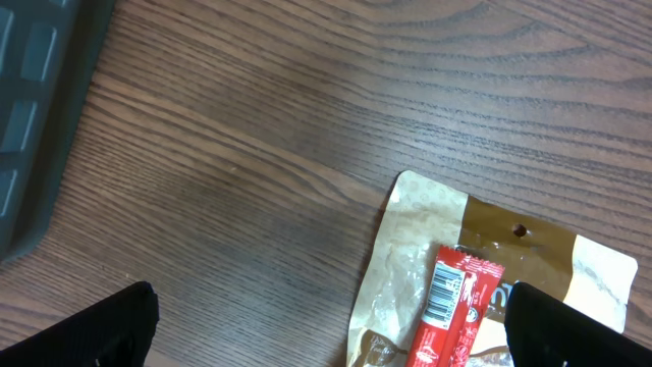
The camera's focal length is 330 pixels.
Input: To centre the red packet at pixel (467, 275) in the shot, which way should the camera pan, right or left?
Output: right
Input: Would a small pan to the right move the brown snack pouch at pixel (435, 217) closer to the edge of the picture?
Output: no
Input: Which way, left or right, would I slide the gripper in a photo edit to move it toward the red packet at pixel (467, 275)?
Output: right
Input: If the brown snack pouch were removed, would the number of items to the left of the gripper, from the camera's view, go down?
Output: no
